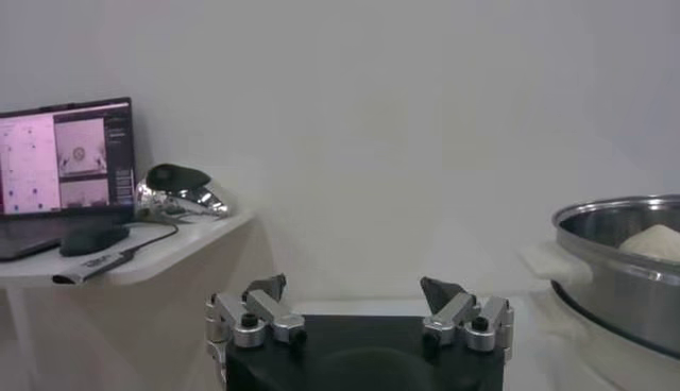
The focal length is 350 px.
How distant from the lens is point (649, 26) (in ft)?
1.95

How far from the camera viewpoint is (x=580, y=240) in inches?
12.65

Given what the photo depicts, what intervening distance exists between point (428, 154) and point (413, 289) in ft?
0.91

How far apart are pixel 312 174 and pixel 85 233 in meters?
0.40

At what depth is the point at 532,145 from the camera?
2.124ft

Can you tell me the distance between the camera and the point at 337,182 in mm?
716

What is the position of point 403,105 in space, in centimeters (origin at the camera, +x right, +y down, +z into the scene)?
(11.9, -17.6, 67.4)

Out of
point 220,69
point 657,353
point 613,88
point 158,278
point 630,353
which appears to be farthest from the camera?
point 158,278

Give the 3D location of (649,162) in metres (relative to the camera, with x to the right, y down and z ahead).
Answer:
(0.551, -0.062, 0.619)

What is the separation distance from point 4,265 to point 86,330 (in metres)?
0.49

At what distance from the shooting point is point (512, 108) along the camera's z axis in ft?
2.12

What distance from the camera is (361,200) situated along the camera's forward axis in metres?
0.71

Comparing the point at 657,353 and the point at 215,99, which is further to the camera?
the point at 215,99

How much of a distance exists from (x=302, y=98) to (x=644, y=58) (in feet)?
2.02

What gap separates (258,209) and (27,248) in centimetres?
38.0

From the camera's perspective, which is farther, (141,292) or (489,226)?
(141,292)

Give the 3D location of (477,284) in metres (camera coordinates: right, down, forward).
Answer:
(0.273, 0.175, 0.699)

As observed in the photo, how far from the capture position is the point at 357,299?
74.1cm

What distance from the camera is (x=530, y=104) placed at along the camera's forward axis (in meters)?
0.64

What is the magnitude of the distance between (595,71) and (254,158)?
2.177ft

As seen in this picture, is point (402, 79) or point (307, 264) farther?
point (307, 264)

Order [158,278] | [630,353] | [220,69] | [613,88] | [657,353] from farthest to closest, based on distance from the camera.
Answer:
1. [158,278]
2. [220,69]
3. [613,88]
4. [630,353]
5. [657,353]

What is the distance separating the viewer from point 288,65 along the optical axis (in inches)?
27.52
